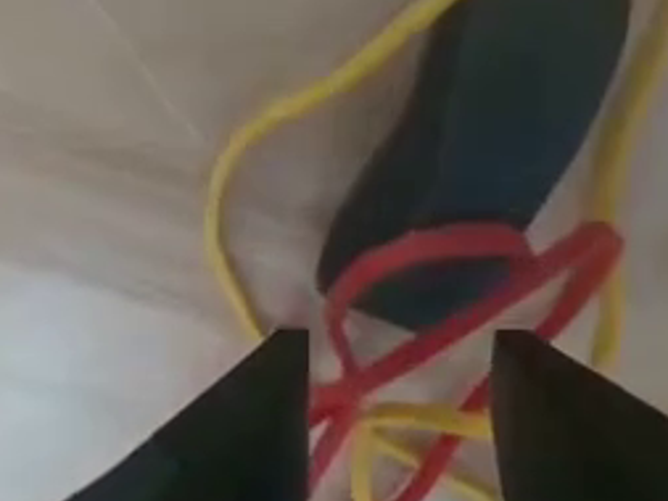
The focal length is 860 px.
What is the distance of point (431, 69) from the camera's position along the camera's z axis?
104mm

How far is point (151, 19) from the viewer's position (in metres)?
0.10

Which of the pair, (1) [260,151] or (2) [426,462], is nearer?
(1) [260,151]

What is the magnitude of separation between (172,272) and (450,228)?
0.04m

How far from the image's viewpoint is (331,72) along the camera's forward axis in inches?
4.22

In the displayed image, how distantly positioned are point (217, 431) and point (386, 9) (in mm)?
57

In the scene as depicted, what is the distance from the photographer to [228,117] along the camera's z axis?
0.11m

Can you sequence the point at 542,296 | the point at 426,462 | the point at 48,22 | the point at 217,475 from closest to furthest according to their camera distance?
the point at 217,475 → the point at 48,22 → the point at 542,296 → the point at 426,462

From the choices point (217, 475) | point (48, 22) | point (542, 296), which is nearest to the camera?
point (217, 475)

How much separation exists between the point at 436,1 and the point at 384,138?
0.02 meters

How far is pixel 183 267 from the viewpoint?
12.4 cm

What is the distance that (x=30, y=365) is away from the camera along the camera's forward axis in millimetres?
133

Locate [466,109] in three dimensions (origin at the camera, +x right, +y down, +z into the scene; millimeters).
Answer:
(16, -17, 103)

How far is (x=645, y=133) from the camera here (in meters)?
0.12

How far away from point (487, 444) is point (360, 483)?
0.02 meters

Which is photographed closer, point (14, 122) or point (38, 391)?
point (14, 122)

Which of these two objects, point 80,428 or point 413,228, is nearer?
point 413,228

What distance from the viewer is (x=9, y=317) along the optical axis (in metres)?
0.13

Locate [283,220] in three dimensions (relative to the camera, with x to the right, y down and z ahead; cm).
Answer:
(-0.7, -0.4, 12.0)

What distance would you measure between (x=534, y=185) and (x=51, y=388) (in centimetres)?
8.2

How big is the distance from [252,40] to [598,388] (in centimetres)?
5.7

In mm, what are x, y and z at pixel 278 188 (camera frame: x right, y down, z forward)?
(-8, -9, 117)

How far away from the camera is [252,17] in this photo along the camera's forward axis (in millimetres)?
102
